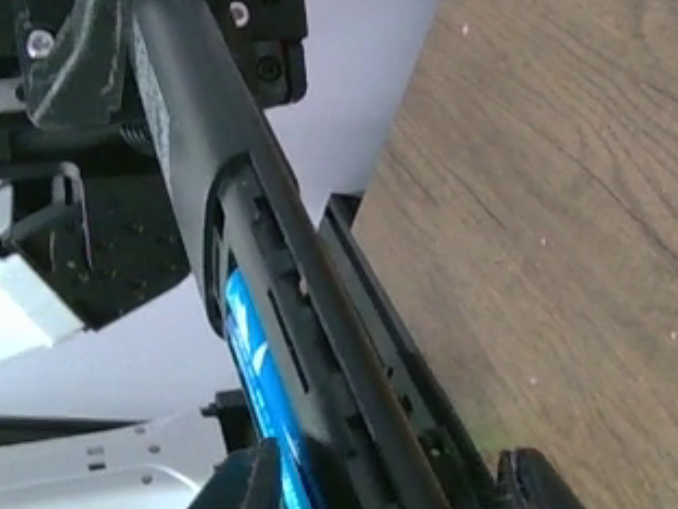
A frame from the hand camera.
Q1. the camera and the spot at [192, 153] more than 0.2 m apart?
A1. no

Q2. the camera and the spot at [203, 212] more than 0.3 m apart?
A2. no

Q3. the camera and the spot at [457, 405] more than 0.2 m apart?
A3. yes

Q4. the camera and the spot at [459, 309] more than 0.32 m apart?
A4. yes

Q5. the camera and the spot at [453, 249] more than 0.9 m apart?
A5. no

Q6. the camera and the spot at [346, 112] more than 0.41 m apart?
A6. yes

